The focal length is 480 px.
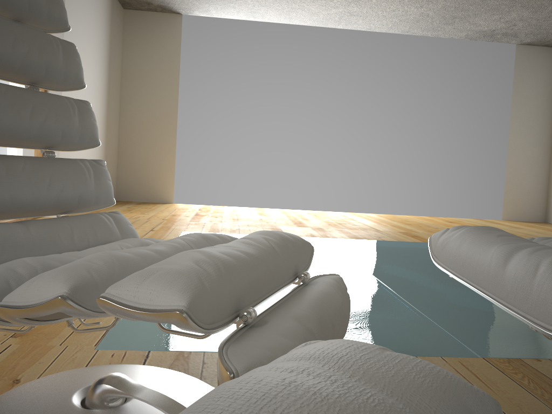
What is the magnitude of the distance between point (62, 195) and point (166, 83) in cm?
543

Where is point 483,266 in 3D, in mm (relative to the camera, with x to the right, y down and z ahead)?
(318, 113, 731)

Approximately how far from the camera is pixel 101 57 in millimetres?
5179

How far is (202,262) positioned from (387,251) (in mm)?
2835

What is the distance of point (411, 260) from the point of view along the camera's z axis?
3025mm

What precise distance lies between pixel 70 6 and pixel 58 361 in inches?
149

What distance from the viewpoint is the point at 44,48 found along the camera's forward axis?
3.60 ft

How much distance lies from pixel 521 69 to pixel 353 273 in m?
5.53

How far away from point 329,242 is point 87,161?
260 centimetres

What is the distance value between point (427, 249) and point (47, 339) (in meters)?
2.80

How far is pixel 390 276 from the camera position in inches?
97.7

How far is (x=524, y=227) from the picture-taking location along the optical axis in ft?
18.9

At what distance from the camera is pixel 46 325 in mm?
1467

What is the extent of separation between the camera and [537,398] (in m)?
1.17

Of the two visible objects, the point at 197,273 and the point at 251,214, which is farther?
the point at 251,214

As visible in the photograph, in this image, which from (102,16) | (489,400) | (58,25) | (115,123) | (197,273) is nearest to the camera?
(489,400)

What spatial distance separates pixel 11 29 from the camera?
1.03 meters

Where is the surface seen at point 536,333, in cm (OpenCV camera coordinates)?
(91, 49, 167)

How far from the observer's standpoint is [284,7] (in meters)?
5.66

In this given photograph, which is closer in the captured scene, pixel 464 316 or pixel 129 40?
pixel 464 316

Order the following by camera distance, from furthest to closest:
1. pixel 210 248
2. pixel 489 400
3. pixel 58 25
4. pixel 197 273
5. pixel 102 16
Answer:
pixel 102 16
pixel 58 25
pixel 210 248
pixel 197 273
pixel 489 400

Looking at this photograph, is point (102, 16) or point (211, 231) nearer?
point (211, 231)

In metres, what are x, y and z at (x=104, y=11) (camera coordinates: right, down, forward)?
(-1.87, -1.99, 5.23)
